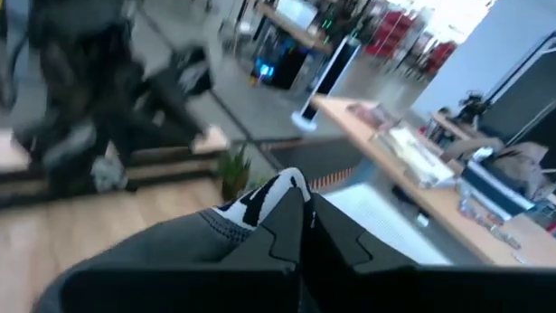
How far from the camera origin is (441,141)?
7.768 ft

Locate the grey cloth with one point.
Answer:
(166,244)

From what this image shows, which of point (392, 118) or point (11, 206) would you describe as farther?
point (392, 118)

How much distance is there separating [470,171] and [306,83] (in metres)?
2.331

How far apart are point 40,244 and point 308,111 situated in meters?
2.472

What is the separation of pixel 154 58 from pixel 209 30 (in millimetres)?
1406

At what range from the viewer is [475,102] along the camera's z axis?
2.446m

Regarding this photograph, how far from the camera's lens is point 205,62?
32.3 cm

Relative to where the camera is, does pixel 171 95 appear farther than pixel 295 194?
Yes

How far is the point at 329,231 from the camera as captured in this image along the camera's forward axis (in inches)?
2.84

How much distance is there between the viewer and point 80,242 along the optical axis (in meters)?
0.437

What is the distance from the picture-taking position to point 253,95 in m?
2.825

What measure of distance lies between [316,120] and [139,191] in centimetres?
247.6

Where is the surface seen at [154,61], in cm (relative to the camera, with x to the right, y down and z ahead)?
(-104.7, -79.8, 244.6)

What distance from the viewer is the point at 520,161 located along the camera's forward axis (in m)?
1.084

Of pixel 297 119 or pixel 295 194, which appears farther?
pixel 297 119

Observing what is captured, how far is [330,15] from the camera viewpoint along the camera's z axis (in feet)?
10.203

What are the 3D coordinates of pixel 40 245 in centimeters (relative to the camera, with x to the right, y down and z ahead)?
(-34.4, 12.9, 41.2)
